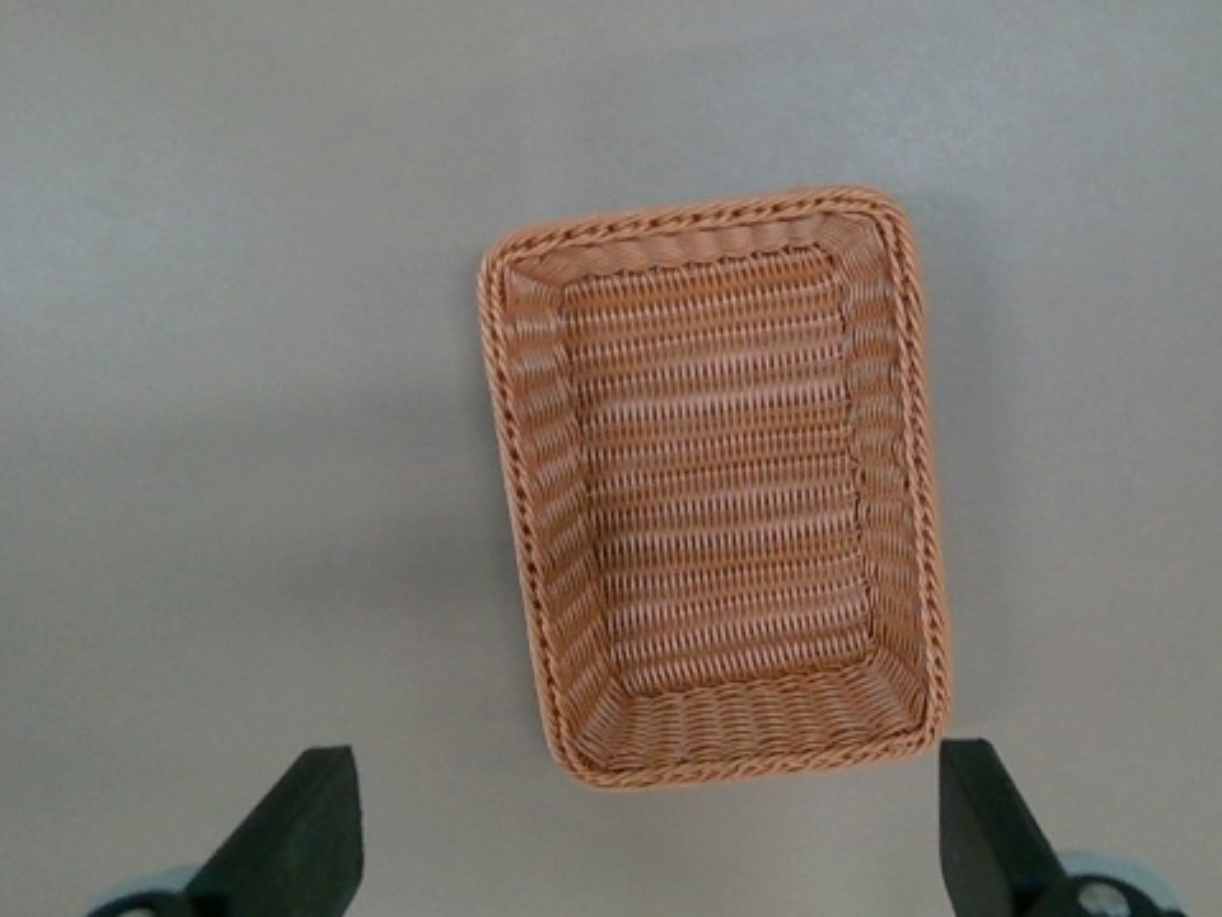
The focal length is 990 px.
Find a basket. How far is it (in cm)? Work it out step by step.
Location: (706, 370)
Edge pixels: (687, 207), (764, 773)
Apparent size = sqrt((764 - 687)**2 + (773 - 207)**2) = 571 px
True size ~ 33.7 cm
Distance from the camera = focal length * true size / apparent size = 990 * 33.7 / 571 = 58.4 cm
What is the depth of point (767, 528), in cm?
62.0
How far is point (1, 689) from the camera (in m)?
0.65
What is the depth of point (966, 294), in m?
0.59
